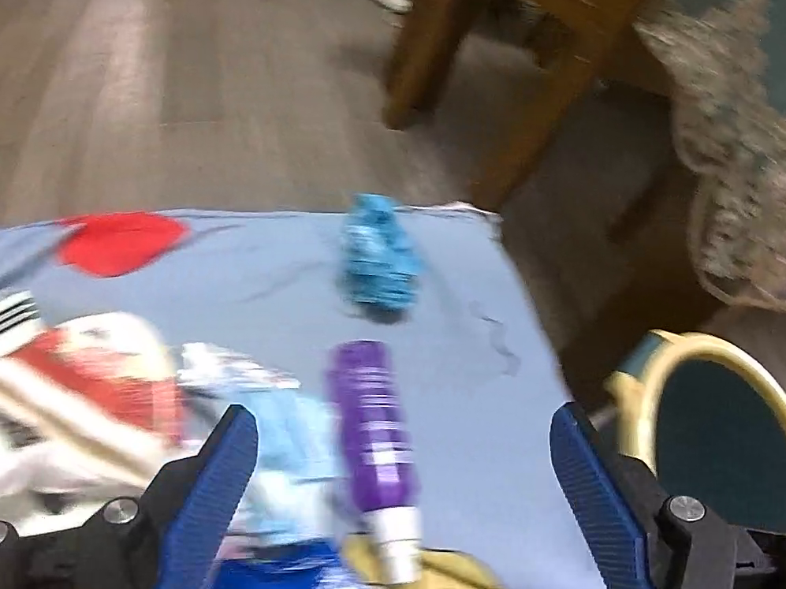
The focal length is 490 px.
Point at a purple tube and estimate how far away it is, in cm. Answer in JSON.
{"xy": [381, 479], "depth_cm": 21.9}
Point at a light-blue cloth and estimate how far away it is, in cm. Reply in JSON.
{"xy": [250, 283], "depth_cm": 29.0}
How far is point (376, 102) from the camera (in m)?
0.924
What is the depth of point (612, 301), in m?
0.523
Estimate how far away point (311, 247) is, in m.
0.321
